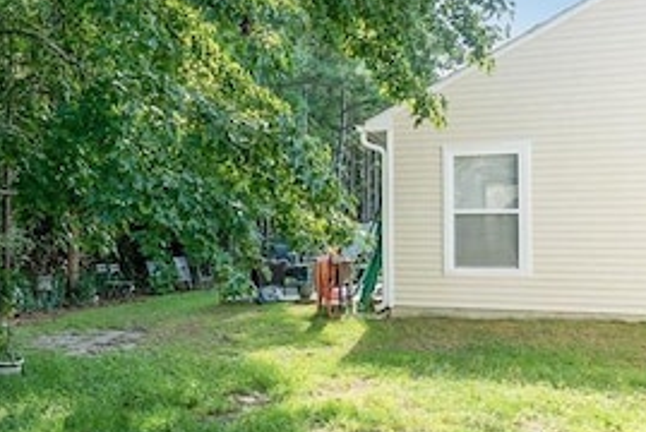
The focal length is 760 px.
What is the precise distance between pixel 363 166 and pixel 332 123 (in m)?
2.16

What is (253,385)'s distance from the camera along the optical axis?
558cm

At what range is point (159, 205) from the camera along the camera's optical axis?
17.1ft

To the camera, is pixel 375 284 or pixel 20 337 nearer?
pixel 20 337

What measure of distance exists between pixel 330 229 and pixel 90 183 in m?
1.76

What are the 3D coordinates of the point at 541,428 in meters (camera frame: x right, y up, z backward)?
(1.23, -1.23, -4.65)

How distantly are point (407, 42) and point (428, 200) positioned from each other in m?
2.87

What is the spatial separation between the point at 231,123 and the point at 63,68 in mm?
1663

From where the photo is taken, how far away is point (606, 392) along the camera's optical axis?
5.59 meters

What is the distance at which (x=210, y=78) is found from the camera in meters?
5.90

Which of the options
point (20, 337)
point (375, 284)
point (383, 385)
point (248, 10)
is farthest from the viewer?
point (375, 284)

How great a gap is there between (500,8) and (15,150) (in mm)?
8533

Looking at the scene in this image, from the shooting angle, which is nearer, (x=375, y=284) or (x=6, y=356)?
(x=6, y=356)

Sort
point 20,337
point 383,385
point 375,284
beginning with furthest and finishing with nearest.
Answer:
point 375,284, point 20,337, point 383,385

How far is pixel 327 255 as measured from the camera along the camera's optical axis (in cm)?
980

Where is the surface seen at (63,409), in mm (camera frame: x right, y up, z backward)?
(-1651, -1226, -4645)

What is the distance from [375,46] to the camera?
5.84 m

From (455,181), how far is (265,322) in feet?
8.81

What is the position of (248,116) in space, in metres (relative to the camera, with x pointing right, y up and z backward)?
(-0.57, 0.74, -5.61)

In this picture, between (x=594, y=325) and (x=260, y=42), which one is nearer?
(x=260, y=42)

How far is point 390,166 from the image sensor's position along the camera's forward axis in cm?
861

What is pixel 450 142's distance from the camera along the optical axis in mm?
8479

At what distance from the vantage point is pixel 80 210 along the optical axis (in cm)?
551
